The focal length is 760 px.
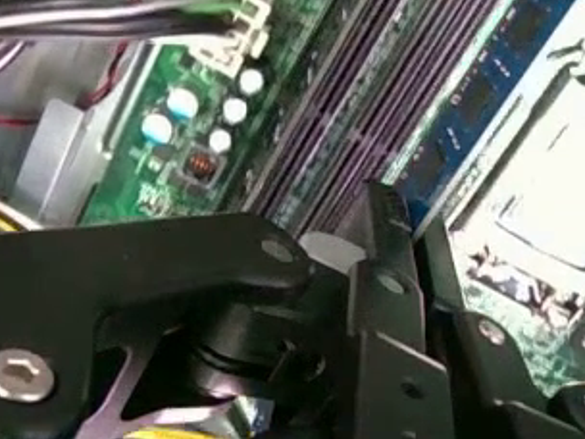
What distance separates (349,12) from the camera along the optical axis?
191 millimetres

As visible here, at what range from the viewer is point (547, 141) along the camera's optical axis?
20.5cm

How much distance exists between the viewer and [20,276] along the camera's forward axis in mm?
86

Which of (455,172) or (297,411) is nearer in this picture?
(297,411)

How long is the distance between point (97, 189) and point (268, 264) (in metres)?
0.124

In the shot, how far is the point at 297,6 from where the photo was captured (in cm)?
19.5

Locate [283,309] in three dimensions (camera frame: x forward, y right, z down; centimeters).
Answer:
(11.0, -0.1, 1.3)

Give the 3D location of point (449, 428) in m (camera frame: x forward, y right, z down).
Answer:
(0.087, 0.018, 0.025)

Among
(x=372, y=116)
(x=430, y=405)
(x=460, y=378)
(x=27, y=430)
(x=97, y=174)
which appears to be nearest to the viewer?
(x=27, y=430)

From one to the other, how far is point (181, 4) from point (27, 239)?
0.083 m

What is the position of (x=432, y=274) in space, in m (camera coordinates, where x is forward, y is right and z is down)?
(0.138, 0.025, 0.010)

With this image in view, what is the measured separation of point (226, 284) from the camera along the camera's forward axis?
103 mm

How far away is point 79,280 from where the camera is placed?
9.0cm

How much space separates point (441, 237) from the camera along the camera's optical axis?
0.493 ft

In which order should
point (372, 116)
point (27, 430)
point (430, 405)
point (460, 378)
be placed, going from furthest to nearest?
point (372, 116)
point (460, 378)
point (430, 405)
point (27, 430)

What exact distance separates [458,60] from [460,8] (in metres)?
0.013

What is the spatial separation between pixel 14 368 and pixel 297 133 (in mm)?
140

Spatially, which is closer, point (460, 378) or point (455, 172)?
point (460, 378)

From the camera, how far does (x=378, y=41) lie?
0.640ft

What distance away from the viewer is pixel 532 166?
20.8cm

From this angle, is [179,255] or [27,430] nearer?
[27,430]

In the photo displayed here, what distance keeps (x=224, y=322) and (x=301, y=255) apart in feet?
0.060

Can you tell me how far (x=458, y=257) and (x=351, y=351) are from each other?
0.130m
